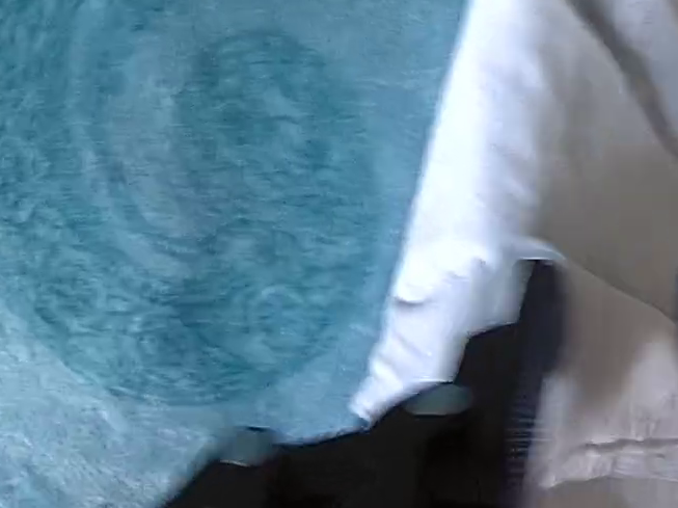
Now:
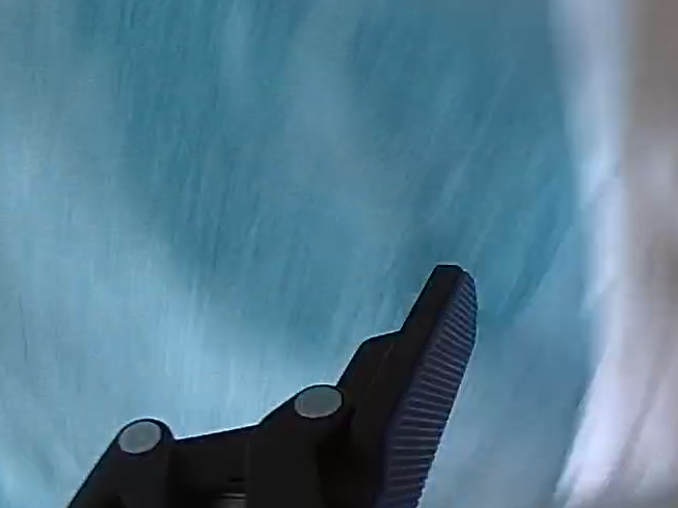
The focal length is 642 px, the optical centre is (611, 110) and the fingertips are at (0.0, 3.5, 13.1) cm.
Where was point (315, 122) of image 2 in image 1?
[135, 123]
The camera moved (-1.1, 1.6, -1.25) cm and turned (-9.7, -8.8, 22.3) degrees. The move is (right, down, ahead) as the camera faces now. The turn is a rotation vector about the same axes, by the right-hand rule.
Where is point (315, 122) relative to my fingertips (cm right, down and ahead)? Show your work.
In image 1: (135, 123)
Lens distortion: too large to triangulate
Depth ≈ 13.6 cm
Right of the camera ≈ -6.8 cm
Down from the camera ≈ 0.3 cm
Offset = (right, down, depth) - fingertips = (-6.8, 0.3, 13.6) - (0.0, 3.5, 13.1) = (-6.8, -3.2, 0.5) cm
Between the fingers? no
